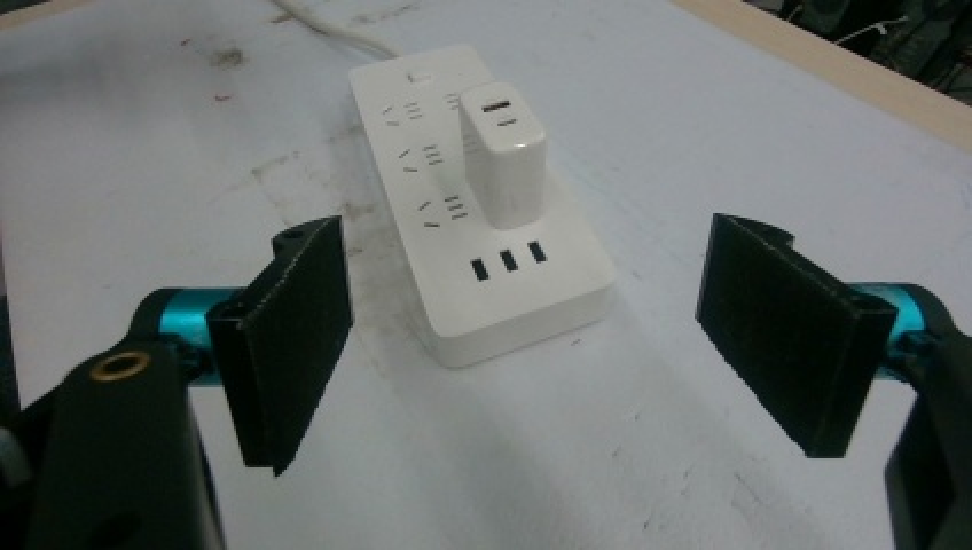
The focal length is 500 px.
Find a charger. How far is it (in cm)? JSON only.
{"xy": [500, 156], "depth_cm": 20.1}
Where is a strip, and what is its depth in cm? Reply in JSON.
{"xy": [482, 218], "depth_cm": 24.3}
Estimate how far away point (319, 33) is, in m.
0.41
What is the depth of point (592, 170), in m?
0.30
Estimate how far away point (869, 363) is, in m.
0.07
